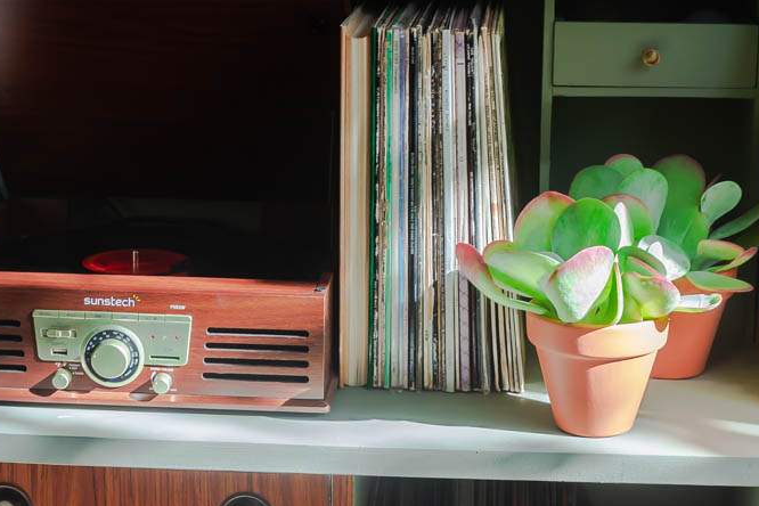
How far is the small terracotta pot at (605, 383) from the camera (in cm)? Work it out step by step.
Endpoints: (527, 334), (667, 334)
Real span ≈ 11.5 cm
Apparent span = 667 − 527 = 140 px
Focal length ≈ 1490 px
Depth = focal length × real span / apparent span = 1490 × 11.5 / 140 = 122.4 cm
